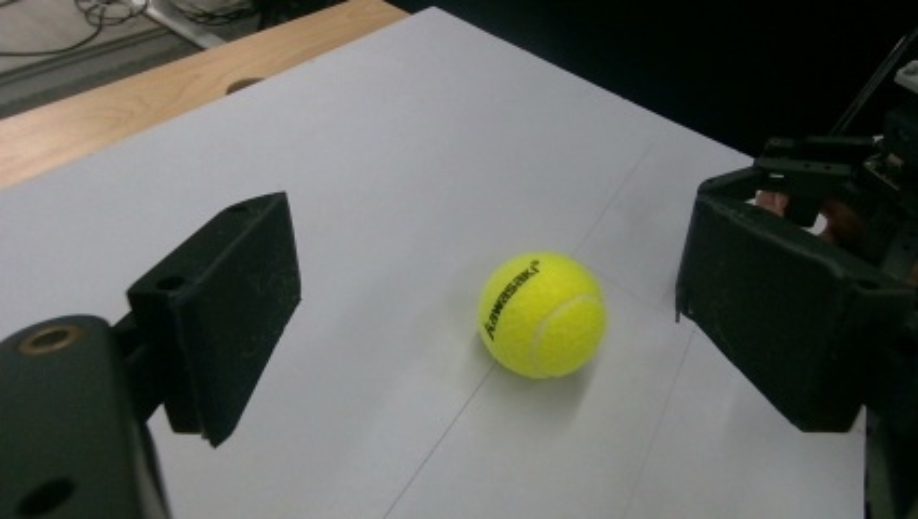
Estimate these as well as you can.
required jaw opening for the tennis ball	6 cm
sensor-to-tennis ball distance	22 cm
